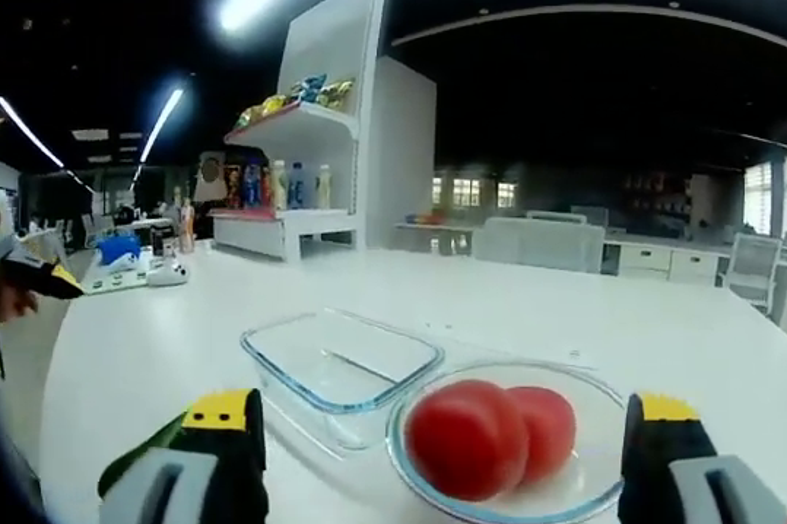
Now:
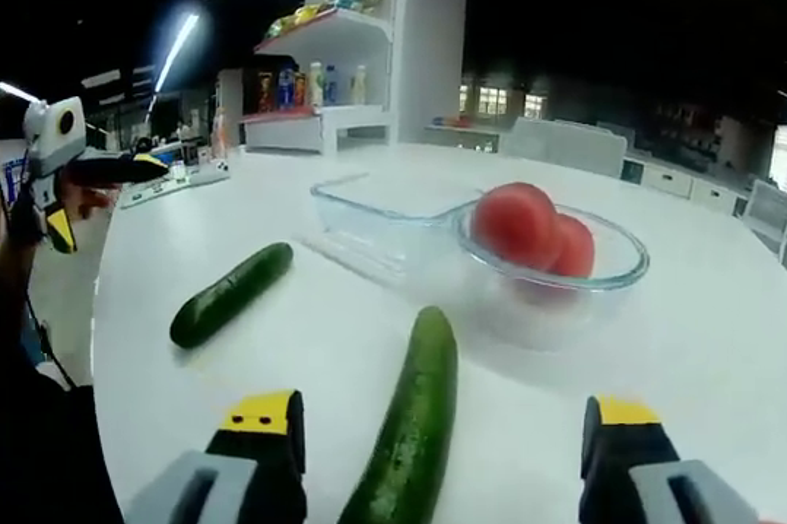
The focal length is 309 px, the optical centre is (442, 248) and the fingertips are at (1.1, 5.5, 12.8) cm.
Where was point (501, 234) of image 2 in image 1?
[442, 462]
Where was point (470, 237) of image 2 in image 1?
[407, 455]
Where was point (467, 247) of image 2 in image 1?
[401, 469]
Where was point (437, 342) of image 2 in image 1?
out of view
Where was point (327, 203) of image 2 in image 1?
[258, 364]
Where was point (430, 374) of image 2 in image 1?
out of view
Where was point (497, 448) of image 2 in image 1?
out of view
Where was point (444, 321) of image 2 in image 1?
out of view
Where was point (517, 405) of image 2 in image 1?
out of view
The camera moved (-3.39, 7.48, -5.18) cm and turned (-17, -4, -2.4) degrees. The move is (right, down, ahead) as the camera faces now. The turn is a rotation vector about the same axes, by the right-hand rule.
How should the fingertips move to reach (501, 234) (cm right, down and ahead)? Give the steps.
Same point in image 1: (442, 462)
Lens distortion: too large to triangulate
Depth by eye ≈ 20.0 cm
Right of the camera = (x − centre x) × depth / focal length = (501 − 442) × 20.0 / 309 = 3.8 cm
Down from the camera = (y − centre y) × depth / focal length = (234 − 248) × 20.0 / 309 = -0.9 cm
From the fingertips = (right, down, depth) − fingertips = (3.8, -0.9, 20.0) − (1.1, 5.5, 12.8) = (2.7, -6.4, 7.2) cm
Would closing now pinch that exact spot? no
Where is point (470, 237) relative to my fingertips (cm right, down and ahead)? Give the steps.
Same point in image 1: (407, 455)
Lens distortion: too large to triangulate
Depth by eye ≈ 22.4 cm
Right of the camera = (x − centre x) × depth / focal length = (470 − 442) × 22.4 / 309 = 2.0 cm
Down from the camera = (y − centre y) × depth / focal length = (237 − 248) × 22.4 / 309 = -0.8 cm
From the fingertips = (right, down, depth) − fingertips = (2.0, -0.8, 22.4) − (1.1, 5.5, 12.8) = (0.9, -6.3, 9.6) cm
Would closing now pinch that exact spot? no
